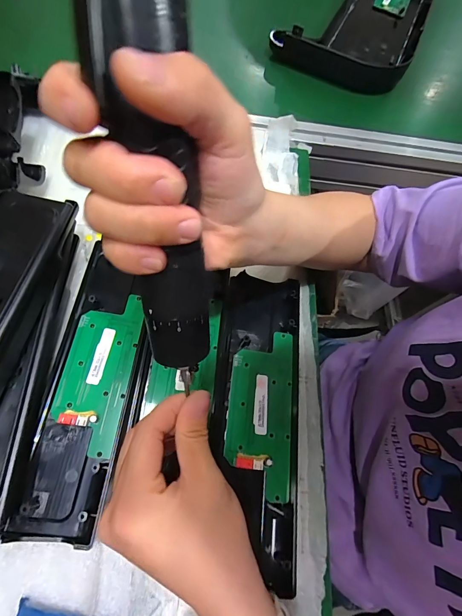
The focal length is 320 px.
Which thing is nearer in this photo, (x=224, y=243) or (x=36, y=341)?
(x=224, y=243)

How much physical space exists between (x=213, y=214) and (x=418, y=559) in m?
0.271

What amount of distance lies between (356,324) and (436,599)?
1048 mm

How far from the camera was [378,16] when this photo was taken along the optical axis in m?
0.580

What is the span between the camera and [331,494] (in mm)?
344

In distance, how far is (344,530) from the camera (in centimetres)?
33.9

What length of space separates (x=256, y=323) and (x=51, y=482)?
21.0 cm

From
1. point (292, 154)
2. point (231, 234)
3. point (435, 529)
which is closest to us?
point (231, 234)

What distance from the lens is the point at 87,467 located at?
25.5 cm

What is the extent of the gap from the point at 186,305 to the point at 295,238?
0.339 ft

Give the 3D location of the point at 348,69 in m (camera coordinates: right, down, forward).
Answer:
(0.169, -0.344, 0.466)

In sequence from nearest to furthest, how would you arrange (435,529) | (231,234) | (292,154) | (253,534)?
1. (231,234)
2. (435,529)
3. (253,534)
4. (292,154)

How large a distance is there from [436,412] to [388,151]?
0.372 metres

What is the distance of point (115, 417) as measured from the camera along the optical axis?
259 mm

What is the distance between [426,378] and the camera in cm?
23.7

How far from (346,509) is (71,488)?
26.6cm

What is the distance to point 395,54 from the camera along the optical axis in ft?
1.790

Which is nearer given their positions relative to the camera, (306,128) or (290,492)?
(290,492)

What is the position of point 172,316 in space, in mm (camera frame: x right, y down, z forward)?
(-29, 4, 160)

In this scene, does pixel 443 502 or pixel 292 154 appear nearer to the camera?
pixel 443 502

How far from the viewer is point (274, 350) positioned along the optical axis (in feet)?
0.978

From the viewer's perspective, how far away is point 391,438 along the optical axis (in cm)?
25.9

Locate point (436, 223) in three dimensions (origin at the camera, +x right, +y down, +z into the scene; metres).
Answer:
(0.171, -0.071, 0.268)
